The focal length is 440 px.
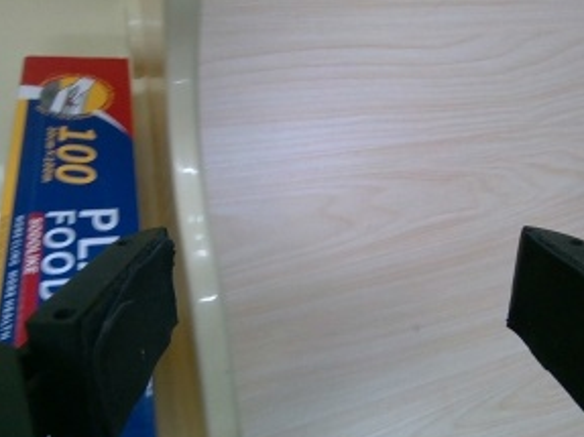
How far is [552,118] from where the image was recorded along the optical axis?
0.39 m

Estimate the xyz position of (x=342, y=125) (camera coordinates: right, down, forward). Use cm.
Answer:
(3.8, -6.9, 32.8)

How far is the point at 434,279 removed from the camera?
34.1cm

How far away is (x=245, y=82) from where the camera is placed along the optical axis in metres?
0.31

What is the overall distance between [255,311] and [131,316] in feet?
0.74

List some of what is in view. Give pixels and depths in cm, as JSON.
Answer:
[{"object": "blue box", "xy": [76, 232], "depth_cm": 17.0}, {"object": "bin", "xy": [194, 183], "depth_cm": 15.8}, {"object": "bare wooden table", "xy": [436, 163], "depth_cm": 35.0}]

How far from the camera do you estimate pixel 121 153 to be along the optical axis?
0.20m

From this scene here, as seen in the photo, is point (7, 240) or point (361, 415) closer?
point (7, 240)

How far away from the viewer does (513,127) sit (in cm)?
37.4

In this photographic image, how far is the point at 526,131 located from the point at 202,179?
1.069 feet

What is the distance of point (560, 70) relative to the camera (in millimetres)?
395

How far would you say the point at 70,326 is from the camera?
0.06 meters

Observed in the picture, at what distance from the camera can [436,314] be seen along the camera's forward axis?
33.9cm

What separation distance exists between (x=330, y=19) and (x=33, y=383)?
327 mm

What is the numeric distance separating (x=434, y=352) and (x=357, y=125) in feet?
0.60

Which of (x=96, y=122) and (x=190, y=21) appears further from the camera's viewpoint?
(x=96, y=122)

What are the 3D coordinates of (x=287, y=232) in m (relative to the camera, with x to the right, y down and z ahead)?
(-0.003, 0.010, 0.310)

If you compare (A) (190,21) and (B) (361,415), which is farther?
(B) (361,415)
